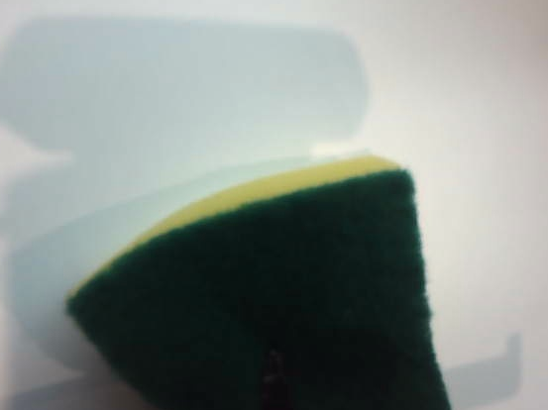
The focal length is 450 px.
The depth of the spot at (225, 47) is 108 millimetres.
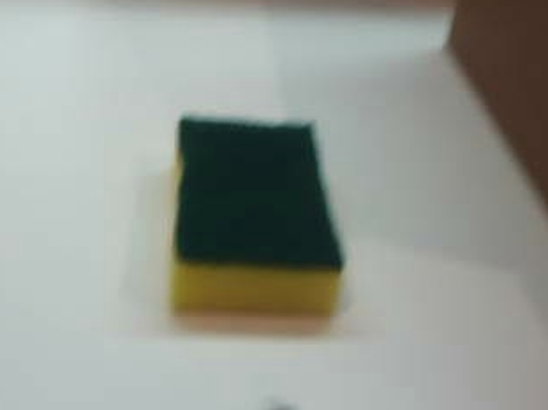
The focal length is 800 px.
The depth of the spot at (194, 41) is 531 millimetres.
